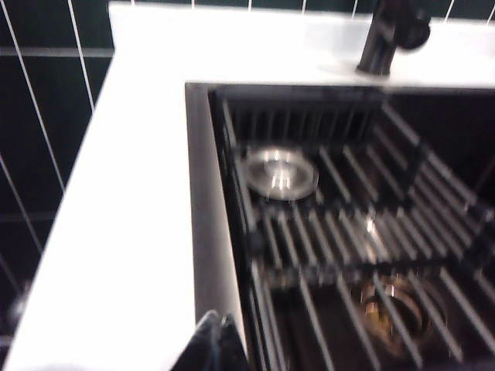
Q1. Is the slatted dark rack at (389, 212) inside 30in of the manipulator's finger tips? Reply YES or NO.
A1. YES

